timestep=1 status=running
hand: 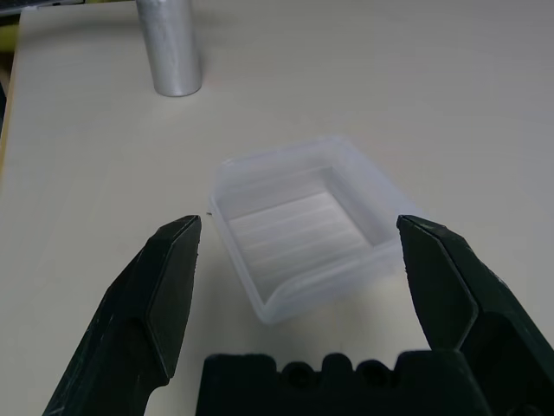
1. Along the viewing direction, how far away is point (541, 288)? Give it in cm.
About 20.2 cm
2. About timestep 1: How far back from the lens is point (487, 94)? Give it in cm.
About 38.9 cm
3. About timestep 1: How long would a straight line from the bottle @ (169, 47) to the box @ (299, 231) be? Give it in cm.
About 23.4 cm
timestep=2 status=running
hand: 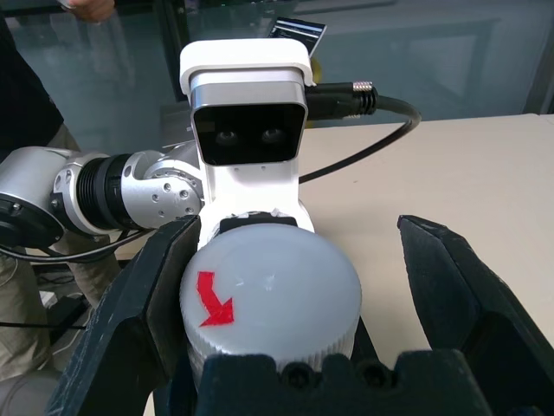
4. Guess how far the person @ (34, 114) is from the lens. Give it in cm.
About 63.3 cm
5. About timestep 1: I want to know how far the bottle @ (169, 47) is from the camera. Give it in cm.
About 33.7 cm
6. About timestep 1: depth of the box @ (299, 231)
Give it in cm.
About 23.5 cm
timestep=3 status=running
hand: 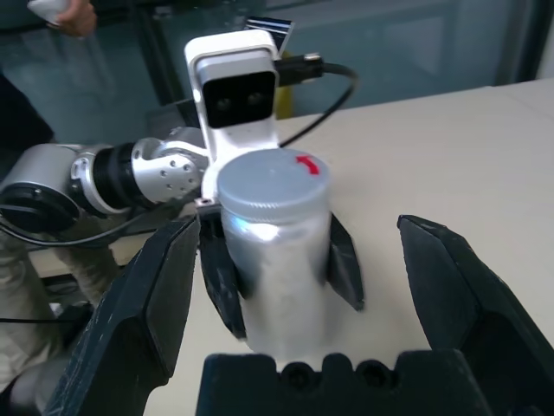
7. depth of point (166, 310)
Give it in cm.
About 9.3 cm
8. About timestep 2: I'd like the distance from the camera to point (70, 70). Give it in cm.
About 104.2 cm
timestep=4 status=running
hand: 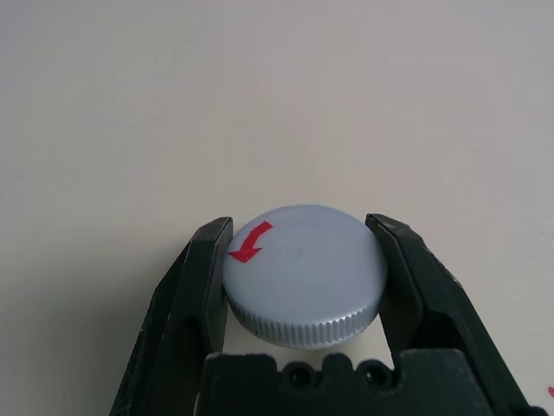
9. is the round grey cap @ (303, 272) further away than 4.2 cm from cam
Yes
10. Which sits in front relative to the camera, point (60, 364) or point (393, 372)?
Point (393, 372)
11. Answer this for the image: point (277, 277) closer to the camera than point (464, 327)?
No
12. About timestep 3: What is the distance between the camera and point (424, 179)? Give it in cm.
About 45.6 cm
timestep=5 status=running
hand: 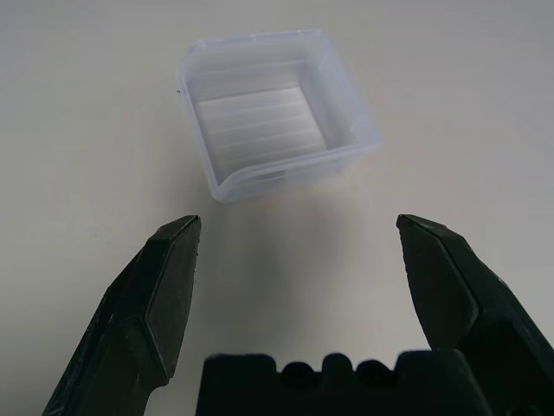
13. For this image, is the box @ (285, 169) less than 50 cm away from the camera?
Yes
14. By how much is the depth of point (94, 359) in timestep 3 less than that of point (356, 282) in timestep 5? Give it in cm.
14.2 cm
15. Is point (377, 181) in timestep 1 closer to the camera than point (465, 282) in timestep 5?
No
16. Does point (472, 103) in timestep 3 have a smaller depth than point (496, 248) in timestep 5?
No
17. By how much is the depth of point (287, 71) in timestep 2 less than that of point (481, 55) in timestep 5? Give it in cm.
17.1 cm
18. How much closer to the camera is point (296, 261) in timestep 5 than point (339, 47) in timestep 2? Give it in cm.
77.7 cm
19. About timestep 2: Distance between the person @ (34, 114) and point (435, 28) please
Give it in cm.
About 101.6 cm
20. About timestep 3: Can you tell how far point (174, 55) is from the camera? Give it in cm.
About 100.5 cm
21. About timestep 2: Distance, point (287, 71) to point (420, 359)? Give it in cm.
About 12.6 cm
